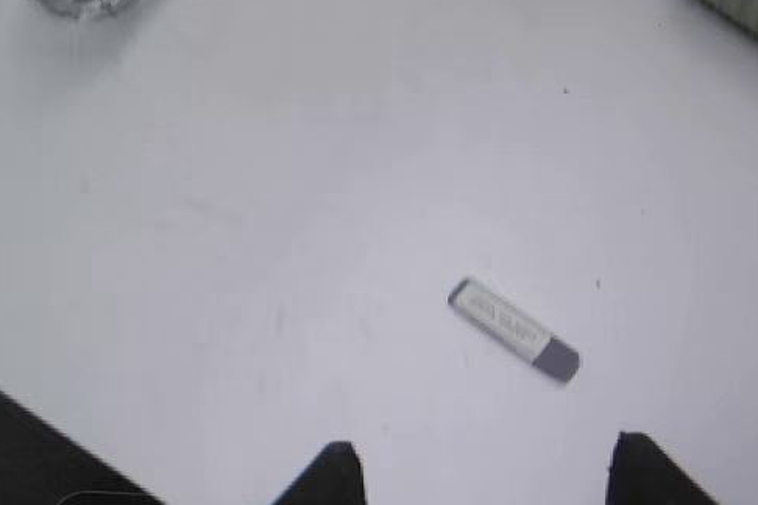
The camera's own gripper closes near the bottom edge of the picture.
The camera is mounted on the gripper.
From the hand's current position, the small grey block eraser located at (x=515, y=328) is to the right.
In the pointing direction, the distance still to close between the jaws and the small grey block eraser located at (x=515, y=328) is 20.4 centimetres.
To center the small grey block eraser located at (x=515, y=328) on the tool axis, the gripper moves 1.6 centimetres right and 6.0 centimetres down.
